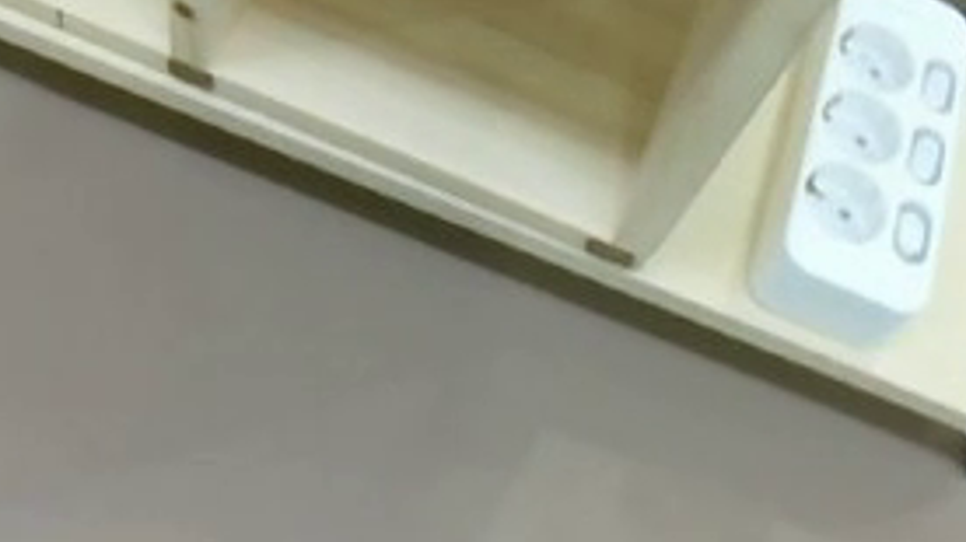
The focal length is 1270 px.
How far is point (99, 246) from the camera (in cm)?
53.0
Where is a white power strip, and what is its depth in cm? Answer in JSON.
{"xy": [852, 225], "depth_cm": 51.9}
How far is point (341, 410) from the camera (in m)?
0.527
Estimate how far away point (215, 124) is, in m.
0.527
